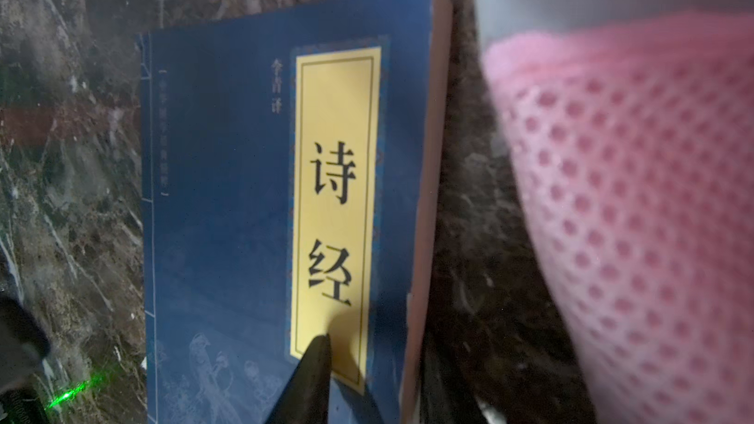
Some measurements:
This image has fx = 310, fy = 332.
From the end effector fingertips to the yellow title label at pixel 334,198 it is 45 mm.
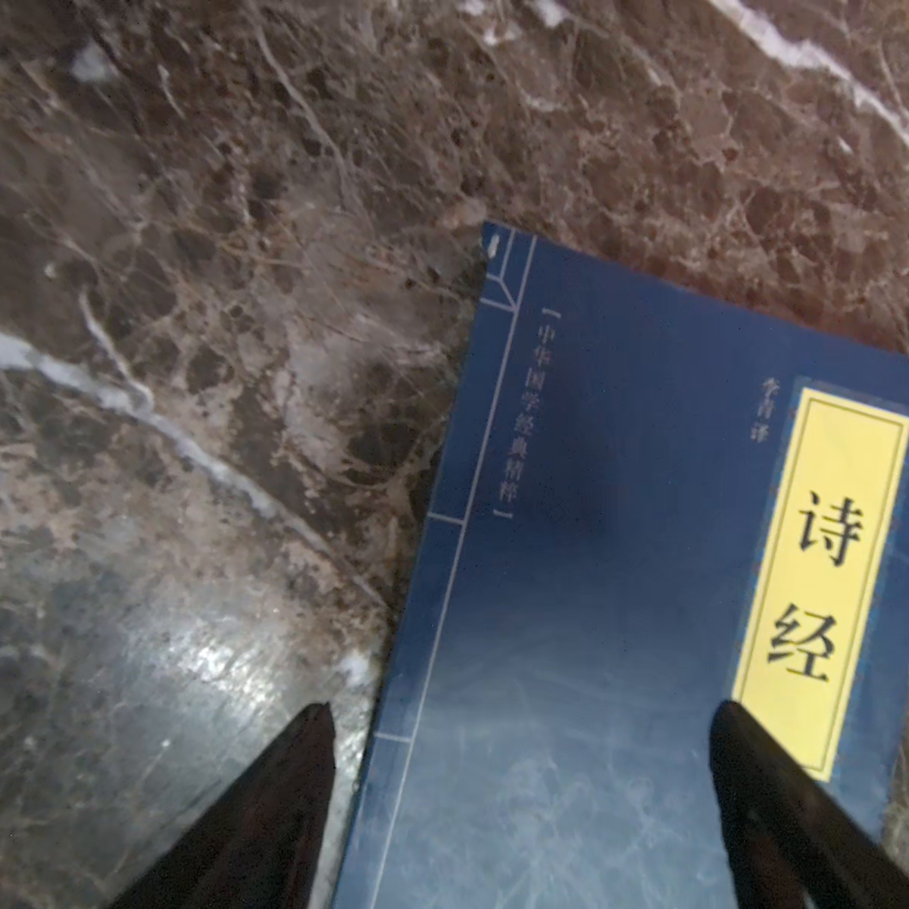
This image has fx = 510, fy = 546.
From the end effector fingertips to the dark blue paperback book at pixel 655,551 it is 55 mm.
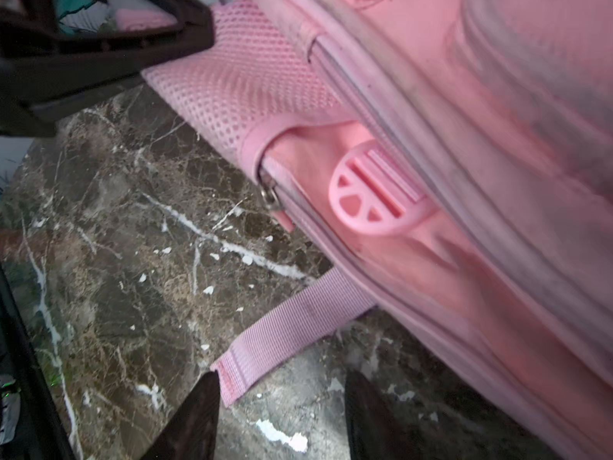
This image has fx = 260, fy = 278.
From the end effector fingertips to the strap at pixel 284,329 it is 62 mm.
